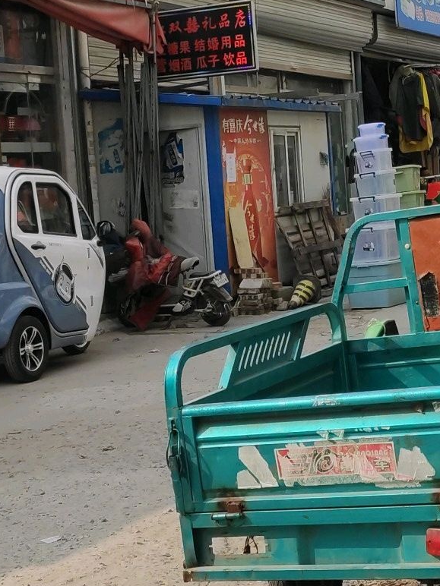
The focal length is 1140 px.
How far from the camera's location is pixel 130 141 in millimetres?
14623

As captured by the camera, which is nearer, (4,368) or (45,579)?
(45,579)

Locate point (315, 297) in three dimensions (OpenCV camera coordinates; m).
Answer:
(1.30, 0.07, 15.53)

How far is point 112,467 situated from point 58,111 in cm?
801

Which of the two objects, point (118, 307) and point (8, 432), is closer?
point (8, 432)

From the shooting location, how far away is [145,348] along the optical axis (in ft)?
41.6

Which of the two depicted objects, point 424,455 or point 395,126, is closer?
point 424,455

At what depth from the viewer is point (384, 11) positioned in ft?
76.4

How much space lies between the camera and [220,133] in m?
15.4

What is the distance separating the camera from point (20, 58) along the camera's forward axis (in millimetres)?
13975

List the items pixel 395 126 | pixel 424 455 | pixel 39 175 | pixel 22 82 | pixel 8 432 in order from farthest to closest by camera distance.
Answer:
pixel 395 126 > pixel 22 82 > pixel 39 175 > pixel 8 432 > pixel 424 455

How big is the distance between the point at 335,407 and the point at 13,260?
7.02m

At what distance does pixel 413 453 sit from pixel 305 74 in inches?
704

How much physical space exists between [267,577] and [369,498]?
1.56ft

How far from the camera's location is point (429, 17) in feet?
81.5

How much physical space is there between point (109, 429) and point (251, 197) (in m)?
8.12

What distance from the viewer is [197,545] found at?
164 inches

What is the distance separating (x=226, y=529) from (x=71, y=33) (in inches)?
451

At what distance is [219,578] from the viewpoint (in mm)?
4087

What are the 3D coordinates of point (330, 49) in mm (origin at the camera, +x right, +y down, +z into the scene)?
(2127, -4701, 21836)

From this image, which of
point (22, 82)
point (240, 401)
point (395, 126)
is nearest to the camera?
point (240, 401)

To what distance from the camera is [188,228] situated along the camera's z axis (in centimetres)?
1545

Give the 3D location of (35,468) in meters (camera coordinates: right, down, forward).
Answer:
(-1.20, 1.15, 7.52)
